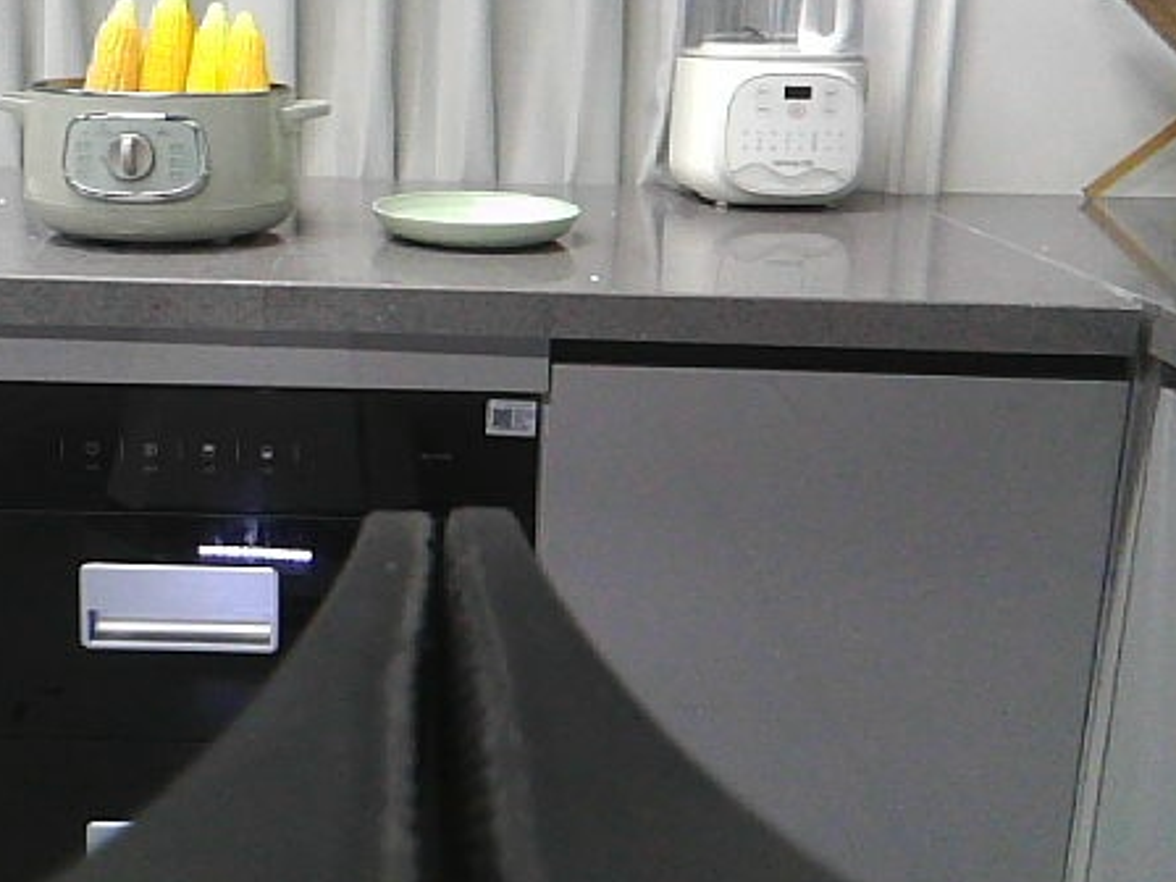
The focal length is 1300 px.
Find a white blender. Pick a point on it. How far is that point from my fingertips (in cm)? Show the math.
Where the fingertips would meet: pixel (447, 605), depth ~ 12.0 cm
White blender: pixel (767, 85), depth ~ 139.6 cm
Ahead = object depth - fingertip depth = 139.6 - 12.0 = 127.6 cm
Right of the fingertips ~ 34.3 cm
Down from the fingertips ~ -23.9 cm
Straight-line distance = sqrt(ahead**2 + right**2 + down**2) = sqrt(127.6**2 + 34.3**2 + (-23.9)**2) = 134.3 cm
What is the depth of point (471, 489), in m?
1.059
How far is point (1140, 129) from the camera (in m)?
1.612
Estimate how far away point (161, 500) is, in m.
1.063
